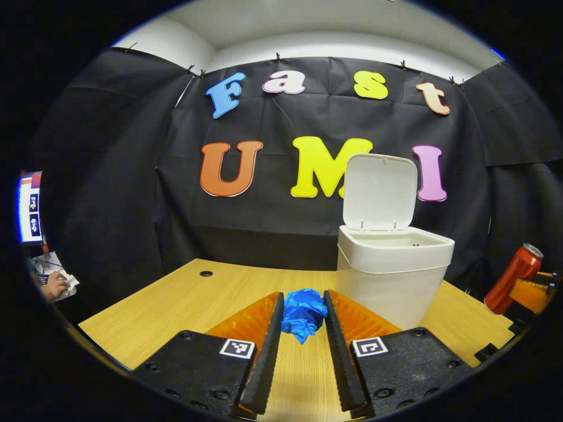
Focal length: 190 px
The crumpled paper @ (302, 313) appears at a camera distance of 0.111 metres.
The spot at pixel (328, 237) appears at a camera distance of 0.689 metres.
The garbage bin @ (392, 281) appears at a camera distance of 0.217 metres.
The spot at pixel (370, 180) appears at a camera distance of 0.369 metres.
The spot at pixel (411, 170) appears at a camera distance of 0.346 metres.
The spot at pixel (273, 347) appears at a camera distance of 0.074 metres.
